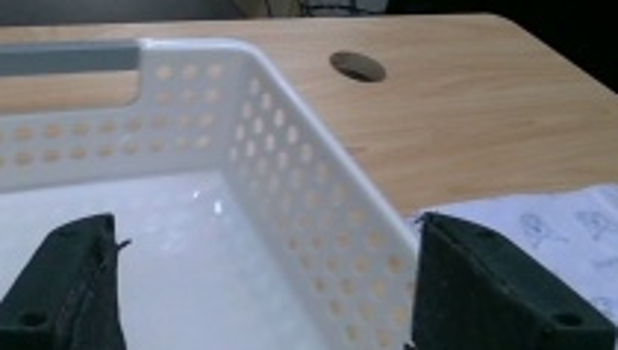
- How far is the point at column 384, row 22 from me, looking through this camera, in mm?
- 643 millimeters from the camera.
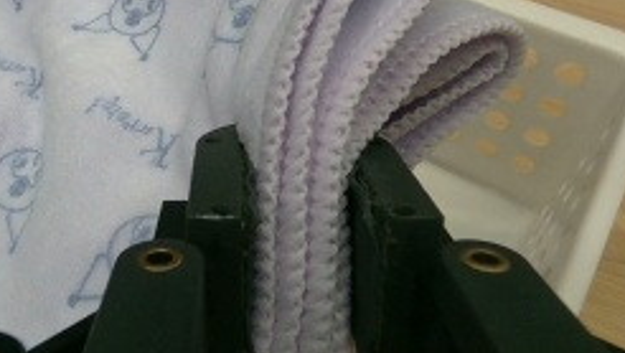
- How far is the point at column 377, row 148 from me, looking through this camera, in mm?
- 96 millimeters from the camera.
